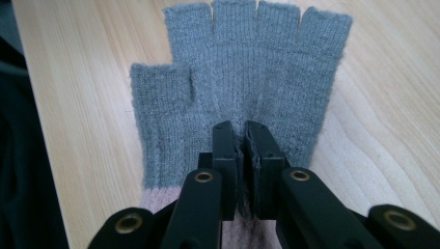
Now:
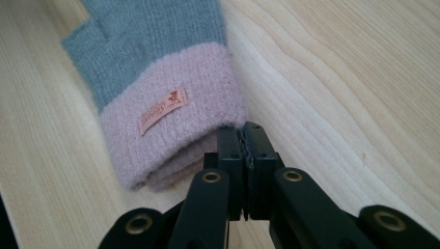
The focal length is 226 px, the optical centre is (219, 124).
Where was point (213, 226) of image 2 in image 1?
on the gripper
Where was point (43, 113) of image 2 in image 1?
[106, 163]
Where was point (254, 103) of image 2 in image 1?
hidden
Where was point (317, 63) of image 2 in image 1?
[383, 156]
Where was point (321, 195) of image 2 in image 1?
on the gripper
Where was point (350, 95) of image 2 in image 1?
[417, 200]
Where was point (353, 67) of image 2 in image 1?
[425, 168]
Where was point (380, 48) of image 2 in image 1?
out of view
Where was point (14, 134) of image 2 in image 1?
[81, 179]
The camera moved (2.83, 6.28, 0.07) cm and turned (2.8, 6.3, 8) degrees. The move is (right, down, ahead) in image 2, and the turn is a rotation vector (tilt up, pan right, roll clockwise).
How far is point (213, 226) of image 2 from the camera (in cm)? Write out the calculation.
Match in image 1: it moves with the camera, so can't triangulate
Depth ~ 5.1 cm
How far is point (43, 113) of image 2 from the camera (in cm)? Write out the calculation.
Match in image 1: (106, 163)
Lens distortion: small
Corrected for the turn = (106, 163) rotated by (-2.8, -6.3, -8) degrees = (80, 196)
Parallax in y = 196 - 113 = 83 px
Pixels from centre = 196 - 124 = 72 px
Depth = (focal length * move down - pixels from centre * move ahead) / parallax = (226 * 6.28 - 72 * 0.07) / 83 = (1419.28 - 5.04) / 83 = 1414.24 / 83 = 17.0 cm
